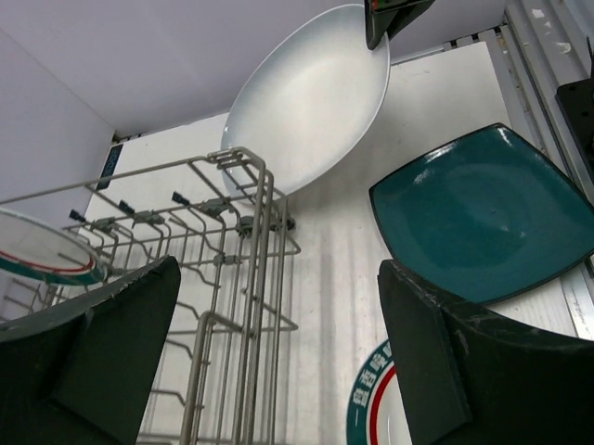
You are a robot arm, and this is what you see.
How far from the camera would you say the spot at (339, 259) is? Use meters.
0.437
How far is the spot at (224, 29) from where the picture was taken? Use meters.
0.569
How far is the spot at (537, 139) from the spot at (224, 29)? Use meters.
0.469
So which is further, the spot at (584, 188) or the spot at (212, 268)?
spot at (212, 268)
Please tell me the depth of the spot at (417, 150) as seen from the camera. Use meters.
0.465
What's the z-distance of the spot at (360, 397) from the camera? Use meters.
0.341
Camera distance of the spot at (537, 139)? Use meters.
0.422
